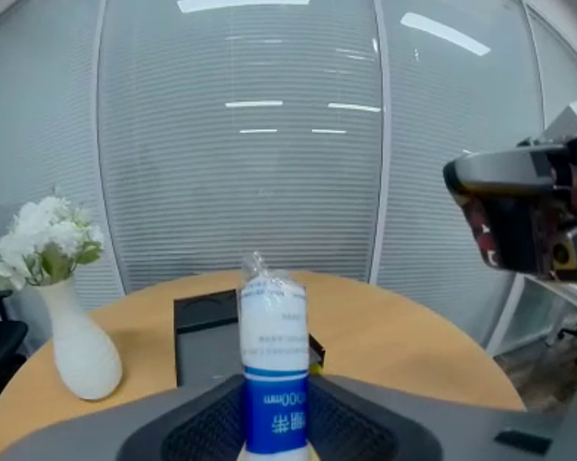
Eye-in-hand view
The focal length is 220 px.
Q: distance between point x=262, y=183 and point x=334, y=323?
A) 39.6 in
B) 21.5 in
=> B
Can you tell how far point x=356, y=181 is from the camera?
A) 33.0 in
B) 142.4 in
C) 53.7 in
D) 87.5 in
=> A
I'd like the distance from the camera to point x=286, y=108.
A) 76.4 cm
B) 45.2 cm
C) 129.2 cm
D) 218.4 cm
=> A
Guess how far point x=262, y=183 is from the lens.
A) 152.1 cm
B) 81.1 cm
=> B
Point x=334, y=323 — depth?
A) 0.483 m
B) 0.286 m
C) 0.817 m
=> A
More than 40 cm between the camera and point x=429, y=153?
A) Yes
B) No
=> A
